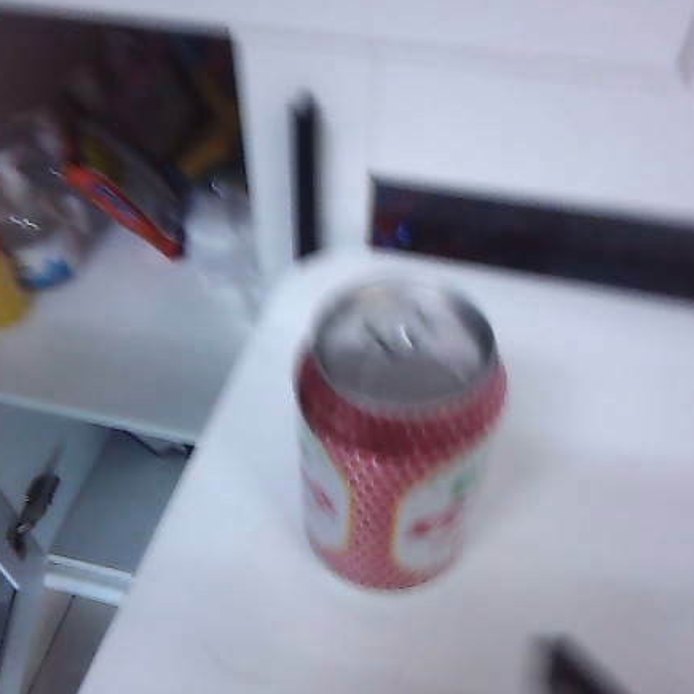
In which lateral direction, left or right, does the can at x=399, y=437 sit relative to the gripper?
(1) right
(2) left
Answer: 1
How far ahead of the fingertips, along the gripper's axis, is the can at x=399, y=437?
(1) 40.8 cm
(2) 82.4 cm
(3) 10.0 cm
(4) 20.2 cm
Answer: 3
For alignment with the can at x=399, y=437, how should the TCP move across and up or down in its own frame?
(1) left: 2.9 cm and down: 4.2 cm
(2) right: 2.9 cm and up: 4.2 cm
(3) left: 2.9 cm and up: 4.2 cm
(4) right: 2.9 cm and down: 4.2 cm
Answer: 4
